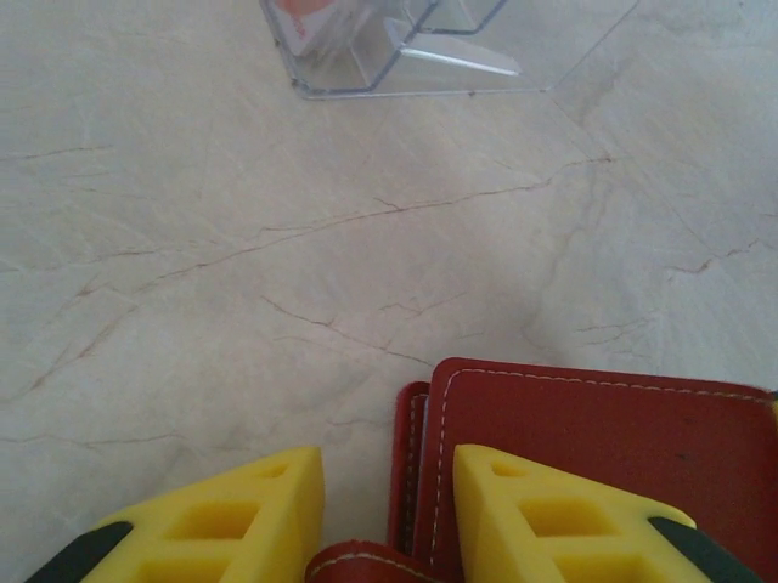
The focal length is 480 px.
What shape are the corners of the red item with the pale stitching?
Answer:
Gently rounded
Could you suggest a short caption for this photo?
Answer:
Gripper above a stitched red item on a veined surface
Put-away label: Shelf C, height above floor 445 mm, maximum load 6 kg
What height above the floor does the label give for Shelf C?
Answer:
The label gives a height of 445 mm above the floor.
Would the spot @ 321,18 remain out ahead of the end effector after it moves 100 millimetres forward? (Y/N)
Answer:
N
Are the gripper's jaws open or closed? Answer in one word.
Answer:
Open
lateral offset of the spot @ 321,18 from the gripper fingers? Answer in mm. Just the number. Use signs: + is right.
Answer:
-16
